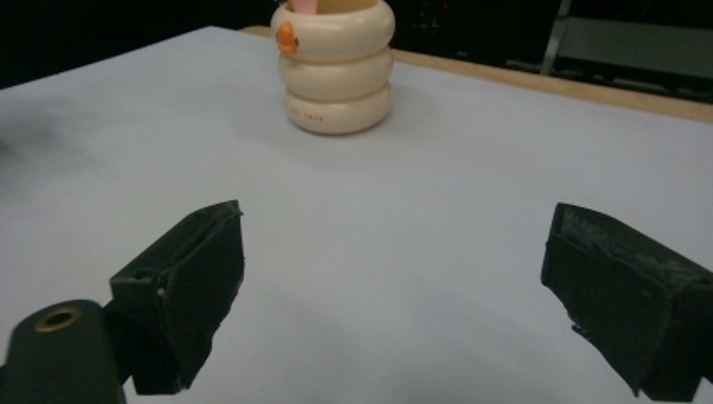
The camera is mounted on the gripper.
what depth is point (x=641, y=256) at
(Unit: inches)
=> 2.5 in
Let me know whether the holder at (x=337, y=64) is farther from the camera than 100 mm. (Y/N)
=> Y
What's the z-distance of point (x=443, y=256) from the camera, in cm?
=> 21.6 cm
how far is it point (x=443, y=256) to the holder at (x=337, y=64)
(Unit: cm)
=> 17.2 cm
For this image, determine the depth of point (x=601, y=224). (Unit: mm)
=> 75 mm
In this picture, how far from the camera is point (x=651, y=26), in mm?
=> 1268 mm
